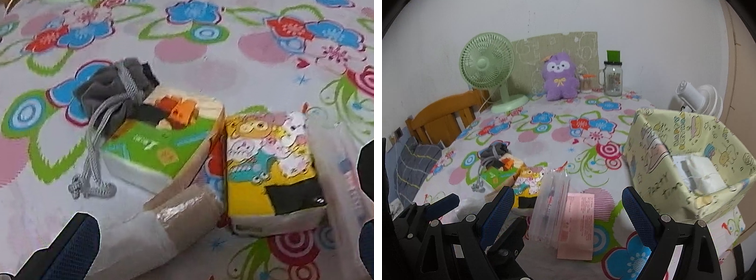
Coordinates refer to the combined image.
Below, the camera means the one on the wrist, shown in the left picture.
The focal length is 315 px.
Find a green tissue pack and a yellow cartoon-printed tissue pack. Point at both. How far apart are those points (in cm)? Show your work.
Green tissue pack: at (163, 145), depth ≈ 18.5 cm
Yellow cartoon-printed tissue pack: at (271, 173), depth ≈ 17.0 cm
Gap across the image ≈ 6.4 cm
Depth gap = 18.5 - 17.0 = 1.5 cm
Straight-line distance = √(gap across the image² + depth gap²) = √(6.4² + 1.5²) = 6.6 cm
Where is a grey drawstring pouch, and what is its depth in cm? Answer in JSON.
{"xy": [115, 89], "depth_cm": 21.2}
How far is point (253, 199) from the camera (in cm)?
15.8
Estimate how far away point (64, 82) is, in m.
0.270
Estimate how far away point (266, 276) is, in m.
0.151
